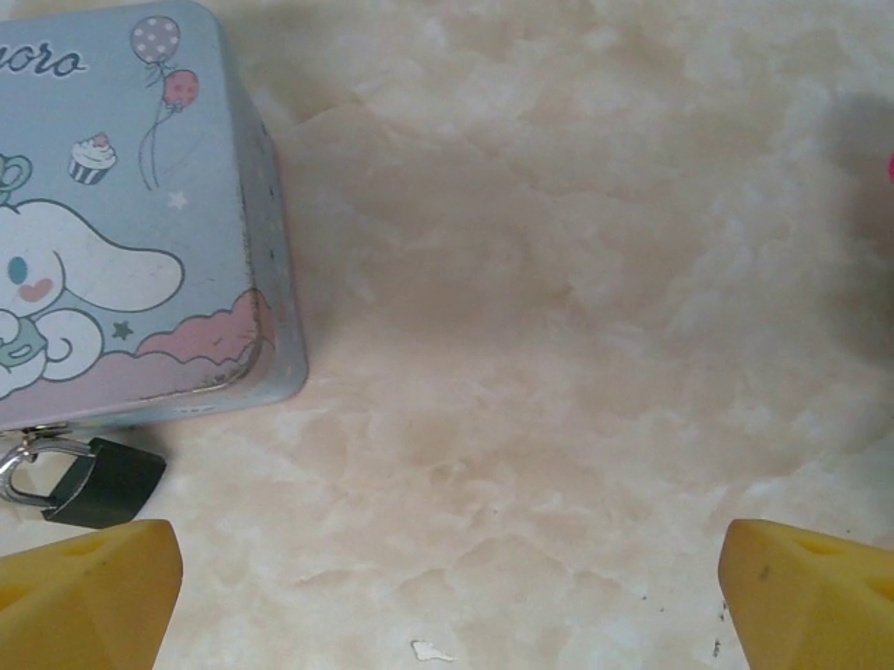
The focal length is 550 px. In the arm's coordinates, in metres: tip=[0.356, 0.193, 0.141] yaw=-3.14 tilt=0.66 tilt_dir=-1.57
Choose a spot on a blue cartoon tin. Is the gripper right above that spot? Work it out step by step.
Blue cartoon tin: pixel (126, 210)
Going straight down, the gripper lands at: (448, 495)
Error right in the picture ≈ -0.096 m
Error up in the picture ≈ 0.088 m
Picture right, in the arm's axes = (cos(yaw), sin(yaw)) = (cos(-3.14), sin(-3.14)) = (-1.000, -0.002)
Picture up, in the arm's axes = (-sin(yaw), cos(yaw)) = (0.002, -1.000)
Move = error right * picture right + error up * picture up = -0.096 * (-1.000, -0.002) + 0.088 * (0.002, -1.000) = (0.096, -0.088) m
Goal = tip + move = (0.356, 0.193) + (0.096, -0.088) = (0.452, 0.105) m
Length of the move = sqrt(0.096^2 + (-0.088)^2) = 0.130 m
Lined up (within 0.02 m)? 0.130 >= 0.02, so no
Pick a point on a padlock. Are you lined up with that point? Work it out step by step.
Padlock: pixel (109, 482)
Going straight down, the gripper lands at: (448, 495)
Error right in the picture ≈ -0.123 m
Error up in the picture ≈ 0.007 m
Picture right, in the arm's axes = (cos(yaw), sin(yaw)) = (cos(-3.14), sin(-3.14)) = (-1.000, -0.002)
Picture up, in the arm's axes = (-sin(yaw), cos(yaw)) = (0.002, -1.000)
Move = error right * picture right + error up * picture up = -0.123 * (-1.000, -0.002) + 0.007 * (0.002, -1.000) = (0.123, -0.007) m
Goal = tip + move = (0.356, 0.193) + (0.123, -0.007) = (0.479, 0.186) m
Length of the move = sqrt(0.123^2 + (-0.007)^2) = 0.123 m
Lined up (within 0.02 m)? 0.123 >= 0.02, so no
